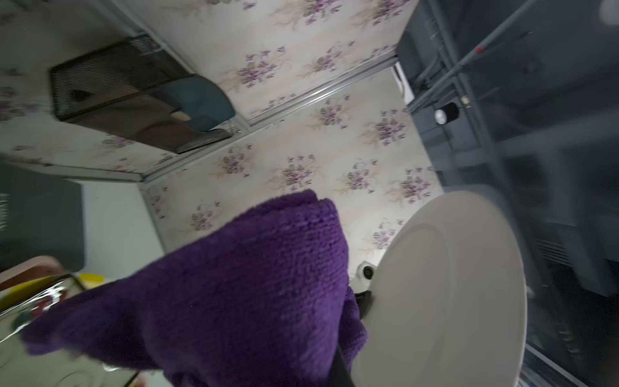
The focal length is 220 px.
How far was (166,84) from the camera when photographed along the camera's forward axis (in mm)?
325

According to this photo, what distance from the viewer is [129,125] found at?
0.359 metres

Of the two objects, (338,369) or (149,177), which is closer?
(338,369)

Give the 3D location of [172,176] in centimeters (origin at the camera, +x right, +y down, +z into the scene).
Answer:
(-49.0, -4.8, 79.9)

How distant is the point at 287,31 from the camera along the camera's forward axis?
473mm

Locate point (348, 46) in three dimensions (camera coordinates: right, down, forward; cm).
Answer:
(12.1, -38.5, 61.8)

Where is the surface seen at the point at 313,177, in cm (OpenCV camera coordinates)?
(2.6, -4.7, 79.0)

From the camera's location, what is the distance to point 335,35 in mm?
553

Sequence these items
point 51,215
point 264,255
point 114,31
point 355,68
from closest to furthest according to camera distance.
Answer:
point 264,255, point 114,31, point 51,215, point 355,68

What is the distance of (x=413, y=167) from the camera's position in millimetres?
776

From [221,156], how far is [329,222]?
2.628ft

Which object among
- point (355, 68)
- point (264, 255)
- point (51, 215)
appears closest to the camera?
point (264, 255)

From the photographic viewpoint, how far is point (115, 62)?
293 mm

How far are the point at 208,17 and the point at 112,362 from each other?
1.472 feet

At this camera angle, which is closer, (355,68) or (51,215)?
(51,215)

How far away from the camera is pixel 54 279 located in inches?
13.27

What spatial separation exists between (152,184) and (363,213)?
77.6cm

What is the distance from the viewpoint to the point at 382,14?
55.2 cm

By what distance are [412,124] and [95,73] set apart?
0.828 metres

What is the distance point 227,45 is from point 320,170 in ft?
1.507

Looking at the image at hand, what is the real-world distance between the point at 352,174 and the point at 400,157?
18.1 cm

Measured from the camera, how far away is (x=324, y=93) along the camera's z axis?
77.2 cm
